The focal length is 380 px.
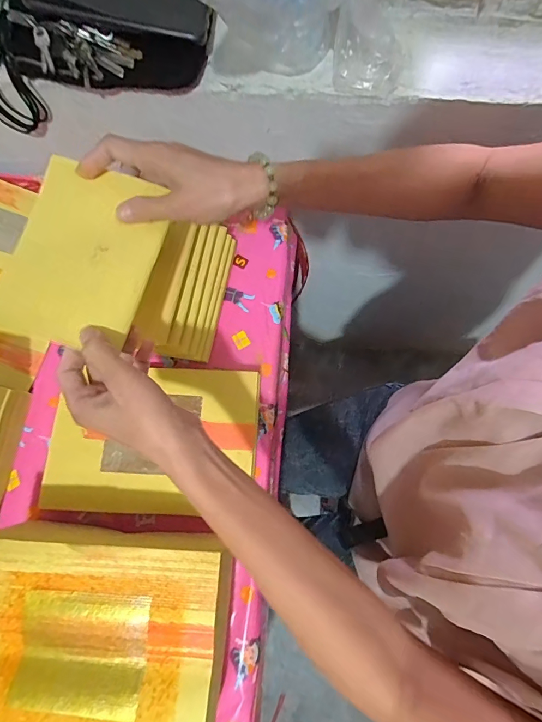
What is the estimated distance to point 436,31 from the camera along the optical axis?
15.95 inches

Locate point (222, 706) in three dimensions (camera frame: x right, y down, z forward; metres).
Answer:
(-0.048, 0.347, 0.385)

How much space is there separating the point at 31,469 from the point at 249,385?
27.4 centimetres

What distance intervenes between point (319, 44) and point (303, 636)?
533mm

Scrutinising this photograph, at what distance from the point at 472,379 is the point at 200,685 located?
1.072 ft

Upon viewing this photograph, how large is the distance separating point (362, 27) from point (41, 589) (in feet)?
1.84

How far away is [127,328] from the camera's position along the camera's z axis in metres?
0.31

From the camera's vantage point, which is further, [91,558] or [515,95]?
[515,95]

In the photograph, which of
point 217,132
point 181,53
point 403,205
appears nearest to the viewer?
point 403,205

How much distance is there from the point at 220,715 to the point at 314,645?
21.9cm

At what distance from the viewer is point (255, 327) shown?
1.578 feet

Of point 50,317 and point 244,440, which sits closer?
point 50,317

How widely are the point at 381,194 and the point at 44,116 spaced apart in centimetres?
40.8

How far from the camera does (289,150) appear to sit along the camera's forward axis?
0.47 meters

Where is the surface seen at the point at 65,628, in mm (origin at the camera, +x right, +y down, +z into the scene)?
(-168, 219, 319)

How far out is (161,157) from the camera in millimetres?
304

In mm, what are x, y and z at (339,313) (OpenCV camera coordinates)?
(174, -120, 962)

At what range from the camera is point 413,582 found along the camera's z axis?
0.27 meters

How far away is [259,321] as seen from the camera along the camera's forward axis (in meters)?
0.48

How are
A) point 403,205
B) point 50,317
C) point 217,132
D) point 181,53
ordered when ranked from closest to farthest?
1. point 50,317
2. point 403,205
3. point 181,53
4. point 217,132

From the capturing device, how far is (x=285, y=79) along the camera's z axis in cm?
40.4

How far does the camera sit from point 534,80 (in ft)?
1.26

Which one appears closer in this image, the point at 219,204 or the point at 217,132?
the point at 219,204
